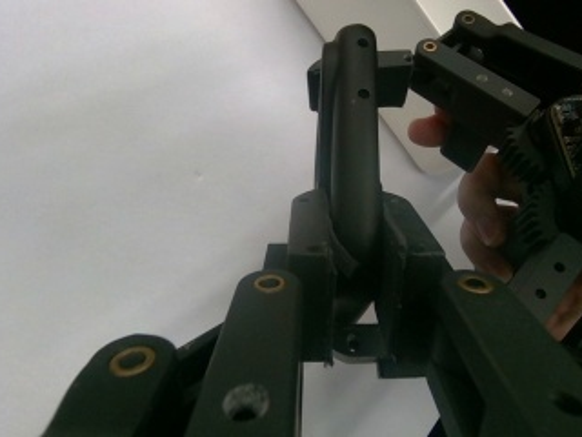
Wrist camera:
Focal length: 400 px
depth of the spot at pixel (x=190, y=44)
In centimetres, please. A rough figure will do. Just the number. 29
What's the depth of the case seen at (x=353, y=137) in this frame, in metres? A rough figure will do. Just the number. 0.10
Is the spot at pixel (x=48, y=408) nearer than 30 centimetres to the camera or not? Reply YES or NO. YES
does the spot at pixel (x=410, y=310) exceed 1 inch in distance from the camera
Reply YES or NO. YES
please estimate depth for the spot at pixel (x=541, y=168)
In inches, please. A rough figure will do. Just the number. 5
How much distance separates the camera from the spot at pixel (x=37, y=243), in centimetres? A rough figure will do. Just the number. 22
